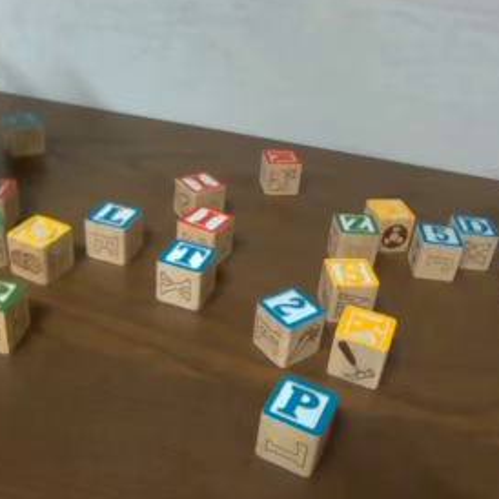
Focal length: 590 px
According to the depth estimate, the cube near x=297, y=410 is 27.5 cm from the camera.
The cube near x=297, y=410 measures 3.0 cm across.
